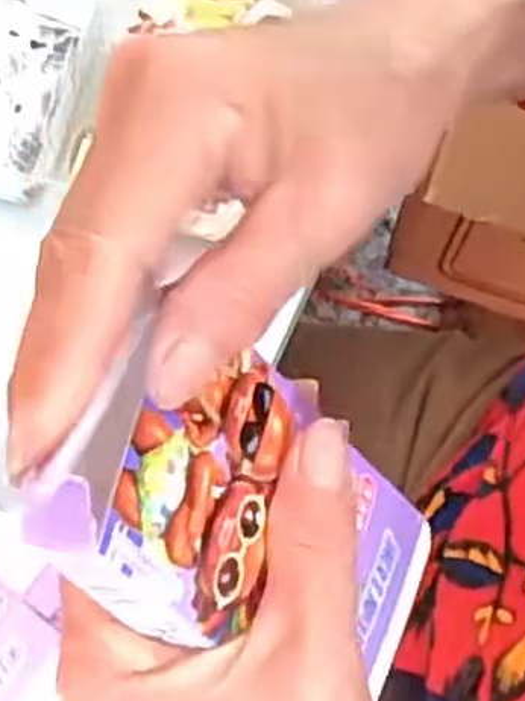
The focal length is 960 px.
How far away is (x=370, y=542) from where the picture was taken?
273 mm

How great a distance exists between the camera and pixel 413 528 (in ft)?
0.922

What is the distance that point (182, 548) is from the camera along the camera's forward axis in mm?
208

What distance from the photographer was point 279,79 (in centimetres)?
19.5

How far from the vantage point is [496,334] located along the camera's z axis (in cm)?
53.9

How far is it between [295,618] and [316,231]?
0.086 m

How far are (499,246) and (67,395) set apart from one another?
33.9cm

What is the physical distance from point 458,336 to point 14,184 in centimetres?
25.3

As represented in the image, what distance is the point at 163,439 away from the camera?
0.208 metres

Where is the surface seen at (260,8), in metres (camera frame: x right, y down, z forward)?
(-0.001, -0.171, 0.470)

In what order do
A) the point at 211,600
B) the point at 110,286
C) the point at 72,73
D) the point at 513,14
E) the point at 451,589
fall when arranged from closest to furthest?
the point at 110,286, the point at 211,600, the point at 513,14, the point at 451,589, the point at 72,73

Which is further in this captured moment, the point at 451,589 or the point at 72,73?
the point at 72,73

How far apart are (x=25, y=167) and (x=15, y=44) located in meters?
0.067

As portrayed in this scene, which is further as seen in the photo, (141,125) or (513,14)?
(513,14)

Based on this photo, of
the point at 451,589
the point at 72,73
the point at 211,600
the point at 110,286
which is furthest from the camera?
the point at 72,73

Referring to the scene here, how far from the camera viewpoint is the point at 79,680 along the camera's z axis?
22.2 centimetres

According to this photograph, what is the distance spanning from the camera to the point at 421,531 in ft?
0.926

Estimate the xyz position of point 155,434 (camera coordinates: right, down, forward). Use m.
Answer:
(-0.023, 0.018, 0.206)

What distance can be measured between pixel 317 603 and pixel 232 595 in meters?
0.019

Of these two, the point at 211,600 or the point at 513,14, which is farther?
the point at 513,14

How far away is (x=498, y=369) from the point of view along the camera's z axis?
54.4 cm

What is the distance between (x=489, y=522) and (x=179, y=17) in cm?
28.6

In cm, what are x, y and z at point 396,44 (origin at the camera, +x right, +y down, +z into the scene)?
(3.1, -7.1, 22.1)
